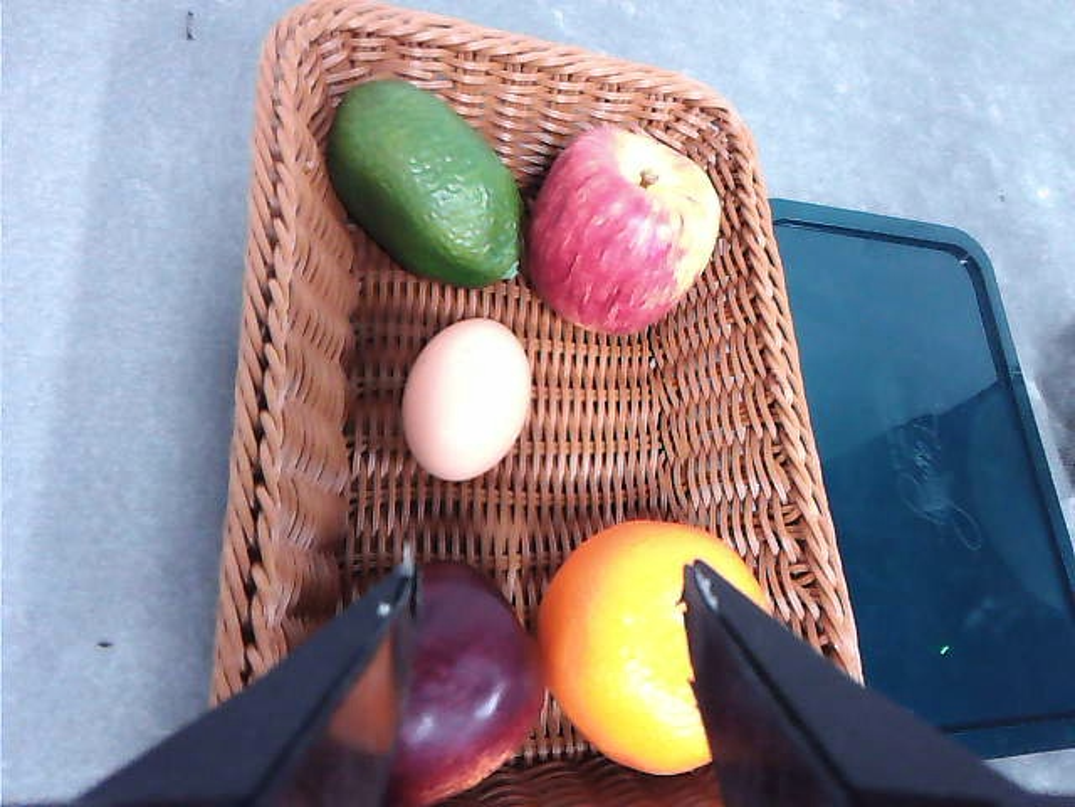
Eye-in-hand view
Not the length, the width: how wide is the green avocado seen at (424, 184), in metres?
~0.057 m

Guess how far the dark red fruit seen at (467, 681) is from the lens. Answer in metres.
~0.205 m

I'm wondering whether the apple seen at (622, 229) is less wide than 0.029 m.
no

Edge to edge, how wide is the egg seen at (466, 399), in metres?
~0.045 m

